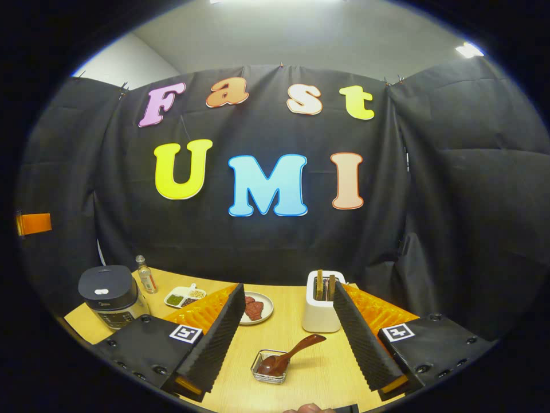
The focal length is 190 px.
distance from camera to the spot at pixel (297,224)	82.9 cm
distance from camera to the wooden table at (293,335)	42.4 cm
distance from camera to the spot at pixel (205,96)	76.1 cm
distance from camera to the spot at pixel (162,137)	76.4 cm
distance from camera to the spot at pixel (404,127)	78.1 cm
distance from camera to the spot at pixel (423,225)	66.7 cm
